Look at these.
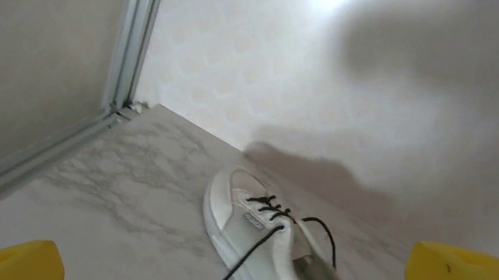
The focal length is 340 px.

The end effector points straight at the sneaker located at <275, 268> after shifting 4 centimetres right and 18 centimetres down.
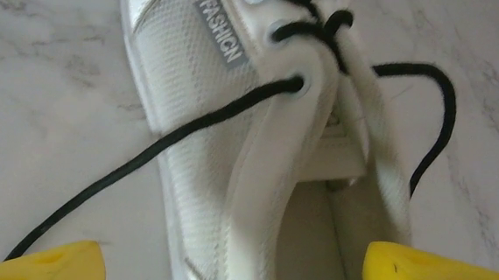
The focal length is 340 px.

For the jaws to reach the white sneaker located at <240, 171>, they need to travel 0 centimetres right, 2 centimetres up and 1 centimetre forward.
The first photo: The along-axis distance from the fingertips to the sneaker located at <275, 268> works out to 16 centimetres.
